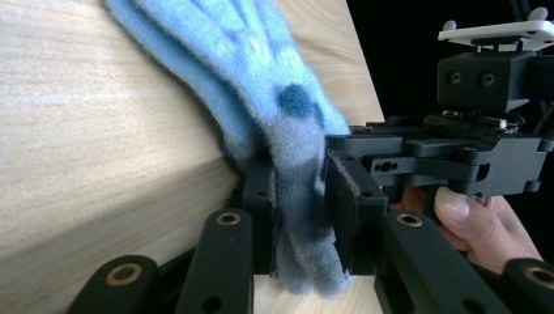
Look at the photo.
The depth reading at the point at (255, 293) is 89 millimeters.
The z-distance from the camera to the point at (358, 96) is 300 millimeters.
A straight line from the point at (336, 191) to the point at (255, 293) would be 41 millimeters long.
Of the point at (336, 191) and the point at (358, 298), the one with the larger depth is the point at (358, 298).
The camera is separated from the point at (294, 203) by 91 millimeters.
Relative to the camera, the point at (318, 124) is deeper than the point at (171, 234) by 23 millimeters.
